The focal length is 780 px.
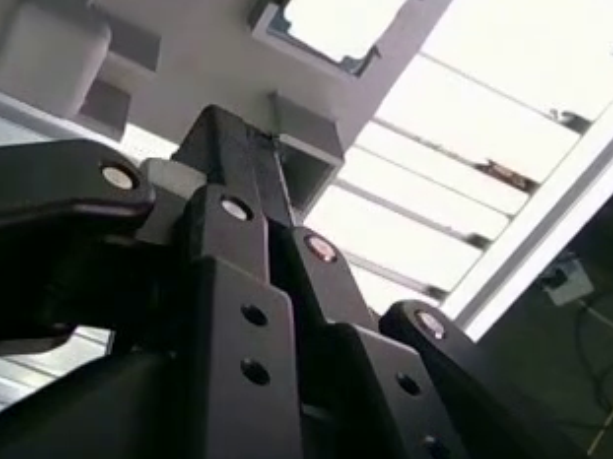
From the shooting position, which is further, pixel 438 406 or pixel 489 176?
pixel 489 176

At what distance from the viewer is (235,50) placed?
0.357 meters

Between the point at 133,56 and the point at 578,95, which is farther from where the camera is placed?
the point at 578,95

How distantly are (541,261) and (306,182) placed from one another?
0.155 m

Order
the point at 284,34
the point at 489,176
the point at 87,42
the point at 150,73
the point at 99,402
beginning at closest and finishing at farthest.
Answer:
the point at 99,402, the point at 87,42, the point at 150,73, the point at 284,34, the point at 489,176

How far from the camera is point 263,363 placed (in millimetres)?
86

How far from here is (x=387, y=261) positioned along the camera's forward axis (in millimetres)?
445

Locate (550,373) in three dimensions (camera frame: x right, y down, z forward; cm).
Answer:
(47.6, 28.4, 165.8)

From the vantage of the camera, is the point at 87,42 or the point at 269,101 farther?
the point at 269,101

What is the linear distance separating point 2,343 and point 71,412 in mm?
31

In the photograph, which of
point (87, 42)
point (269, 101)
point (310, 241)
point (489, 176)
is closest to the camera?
point (310, 241)

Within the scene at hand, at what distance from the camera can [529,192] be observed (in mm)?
429

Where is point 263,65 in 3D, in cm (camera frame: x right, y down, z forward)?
(-2.0, -7.6, 36.4)

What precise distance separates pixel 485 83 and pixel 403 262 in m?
0.110

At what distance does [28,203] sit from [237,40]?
10.85 inches

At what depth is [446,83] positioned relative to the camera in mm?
387

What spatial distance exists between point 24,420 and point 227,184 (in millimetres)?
70

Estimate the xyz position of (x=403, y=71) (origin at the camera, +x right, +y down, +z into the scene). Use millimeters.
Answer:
(44, -74, 374)

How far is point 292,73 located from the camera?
367 mm

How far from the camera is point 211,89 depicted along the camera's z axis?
36.7cm

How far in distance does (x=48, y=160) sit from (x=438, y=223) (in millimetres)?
347

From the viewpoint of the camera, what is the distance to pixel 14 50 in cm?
20.4

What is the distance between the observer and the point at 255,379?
0.086 meters
